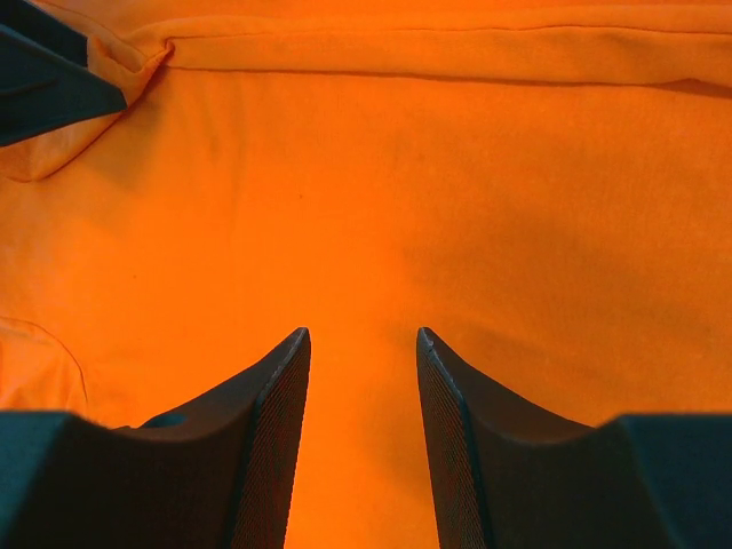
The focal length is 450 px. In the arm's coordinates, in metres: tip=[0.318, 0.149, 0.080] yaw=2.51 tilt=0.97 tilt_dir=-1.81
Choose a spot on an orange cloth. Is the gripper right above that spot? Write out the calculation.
Orange cloth: at (359, 172)
Where the gripper would land: (432, 320)
Offset right in the picture ≈ -0.037 m
Offset up in the picture ≈ 0.071 m
Picture right, in the arm's axes = (cos(yaw), sin(yaw)) = (cos(2.51), sin(2.51)) = (-0.807, 0.590)
Picture up, in the arm's axes = (-sin(yaw), cos(yaw)) = (-0.590, -0.807)
Move = offset right * picture right + offset up * picture up = -0.037 * (-0.807, 0.590) + 0.071 * (-0.590, -0.807) = (-0.012, -0.079) m
New position = tip + move = (0.318, 0.149) + (-0.012, -0.079) = (0.306, 0.070) m
Distance to move = sqrt((-0.012)^2 + (-0.079)^2) = 0.080 m
Lined up (within 0.02 m)? 0.080 >= 0.02, so no
